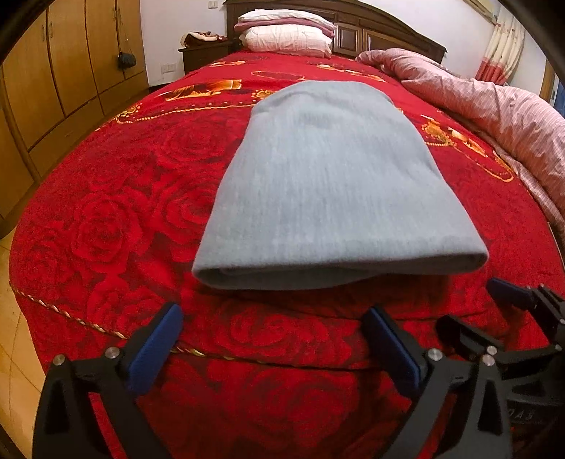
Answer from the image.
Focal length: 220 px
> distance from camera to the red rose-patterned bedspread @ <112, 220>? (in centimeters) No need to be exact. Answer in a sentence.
The red rose-patterned bedspread @ <112, 220> sits 13 centimeters from the camera.
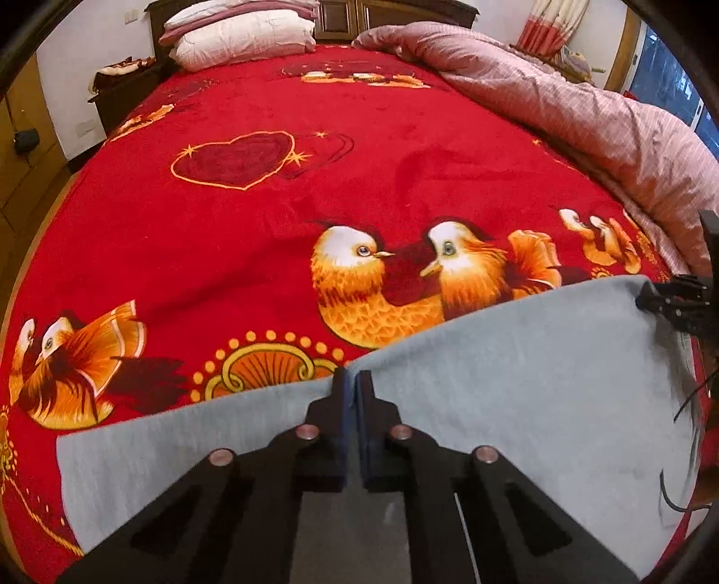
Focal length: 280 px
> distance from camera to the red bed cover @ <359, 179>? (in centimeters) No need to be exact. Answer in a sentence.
The red bed cover @ <359, 179> sits 21 centimeters from the camera.
